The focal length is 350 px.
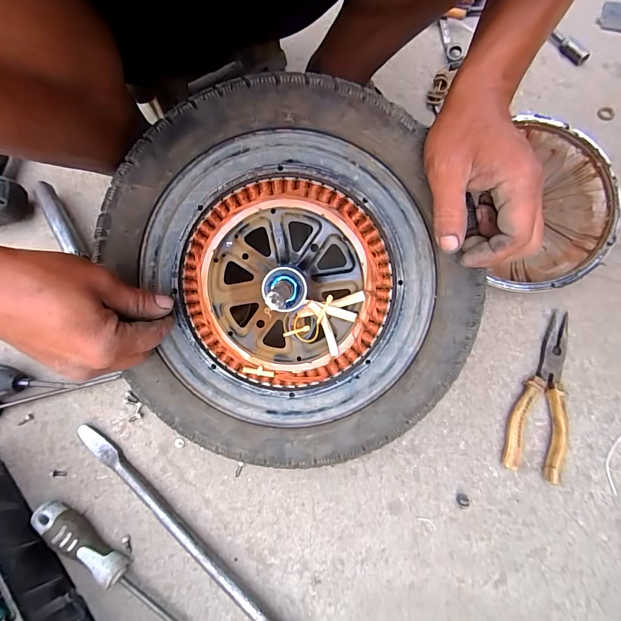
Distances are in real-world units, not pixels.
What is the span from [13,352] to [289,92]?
0.468 m

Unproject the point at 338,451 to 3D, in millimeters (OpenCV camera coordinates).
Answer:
(26, 135, 335)

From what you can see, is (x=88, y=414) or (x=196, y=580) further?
(x=88, y=414)

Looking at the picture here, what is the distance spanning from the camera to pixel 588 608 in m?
0.331

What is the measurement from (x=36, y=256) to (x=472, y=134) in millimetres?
310

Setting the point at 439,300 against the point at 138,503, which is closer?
the point at 439,300

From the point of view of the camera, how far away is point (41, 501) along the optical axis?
1.286ft

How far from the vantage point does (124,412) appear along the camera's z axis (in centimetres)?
42.1

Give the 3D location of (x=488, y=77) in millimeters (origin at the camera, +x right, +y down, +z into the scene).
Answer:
(131, -171, 257)

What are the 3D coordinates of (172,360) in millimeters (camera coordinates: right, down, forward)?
(-134, 49, 340)

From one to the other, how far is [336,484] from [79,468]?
0.294 meters

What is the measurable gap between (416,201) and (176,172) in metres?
0.213

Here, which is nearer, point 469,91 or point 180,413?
point 469,91

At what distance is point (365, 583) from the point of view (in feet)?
1.141

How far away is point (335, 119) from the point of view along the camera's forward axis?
295 millimetres

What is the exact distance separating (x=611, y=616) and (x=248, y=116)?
1.843 feet

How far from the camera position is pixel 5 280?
0.214 metres

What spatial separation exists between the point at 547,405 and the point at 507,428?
0.056 metres

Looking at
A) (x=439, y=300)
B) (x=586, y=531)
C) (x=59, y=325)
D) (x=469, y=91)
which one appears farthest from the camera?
(x=586, y=531)

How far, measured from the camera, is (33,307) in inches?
8.69

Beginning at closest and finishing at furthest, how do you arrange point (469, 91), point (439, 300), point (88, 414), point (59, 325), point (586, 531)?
point (59, 325) → point (469, 91) → point (439, 300) → point (586, 531) → point (88, 414)

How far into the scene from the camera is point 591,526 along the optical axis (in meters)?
0.355

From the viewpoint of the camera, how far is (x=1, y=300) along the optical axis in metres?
0.214
